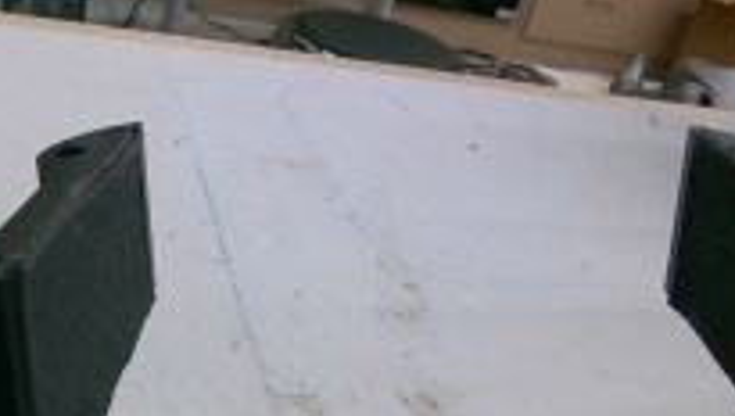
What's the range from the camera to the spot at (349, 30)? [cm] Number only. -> 136.5
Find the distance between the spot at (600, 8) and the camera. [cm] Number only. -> 309.8
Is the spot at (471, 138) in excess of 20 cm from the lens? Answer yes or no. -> Yes
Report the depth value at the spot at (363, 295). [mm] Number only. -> 265
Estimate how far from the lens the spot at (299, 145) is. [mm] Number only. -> 353
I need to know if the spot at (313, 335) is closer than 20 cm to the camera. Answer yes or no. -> No
